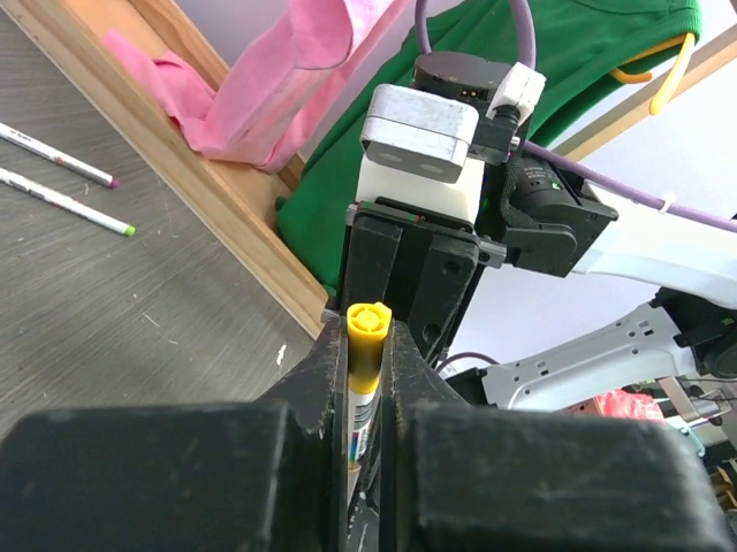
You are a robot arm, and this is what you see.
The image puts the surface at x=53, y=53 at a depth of 45 centimeters.
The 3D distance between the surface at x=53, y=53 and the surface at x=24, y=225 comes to 22 centimeters.
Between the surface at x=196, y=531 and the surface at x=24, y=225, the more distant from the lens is the surface at x=24, y=225.
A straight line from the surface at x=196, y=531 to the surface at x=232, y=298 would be 47 centimeters long.
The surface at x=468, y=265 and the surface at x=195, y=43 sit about 62 centimeters from each other.
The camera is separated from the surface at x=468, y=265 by 20 centimeters.
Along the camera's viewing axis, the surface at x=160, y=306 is 40 centimeters out.
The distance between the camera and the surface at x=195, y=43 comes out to 64 centimeters.
